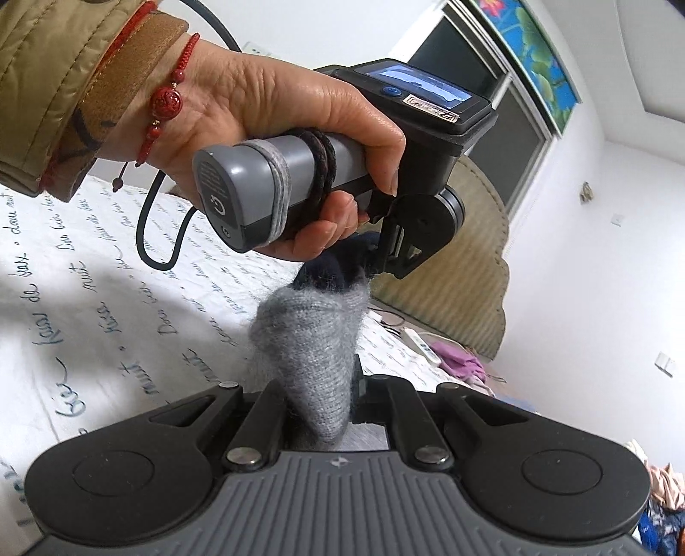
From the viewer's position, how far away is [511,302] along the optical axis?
1.910m

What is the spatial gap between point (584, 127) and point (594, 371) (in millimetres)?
1745

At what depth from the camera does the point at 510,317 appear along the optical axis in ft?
6.490

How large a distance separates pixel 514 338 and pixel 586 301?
59.5 cm

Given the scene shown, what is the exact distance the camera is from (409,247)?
0.268 m

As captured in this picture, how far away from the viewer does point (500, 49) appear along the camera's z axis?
3.830 ft

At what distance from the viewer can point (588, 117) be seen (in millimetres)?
1636

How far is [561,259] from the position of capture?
1.945m

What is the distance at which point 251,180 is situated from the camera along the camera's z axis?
4.83 inches

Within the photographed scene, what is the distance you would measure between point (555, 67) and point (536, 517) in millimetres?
2330

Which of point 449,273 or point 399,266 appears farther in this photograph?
point 449,273

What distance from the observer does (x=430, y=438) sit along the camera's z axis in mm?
61

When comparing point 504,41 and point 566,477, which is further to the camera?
point 504,41

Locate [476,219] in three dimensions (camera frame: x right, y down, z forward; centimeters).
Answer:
(67.5, -32.2, 144.6)

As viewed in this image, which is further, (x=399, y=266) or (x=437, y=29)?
(x=437, y=29)

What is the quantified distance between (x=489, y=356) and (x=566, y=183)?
4.499ft

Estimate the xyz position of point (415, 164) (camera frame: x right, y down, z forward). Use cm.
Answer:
(5.2, -8.2, 20.4)
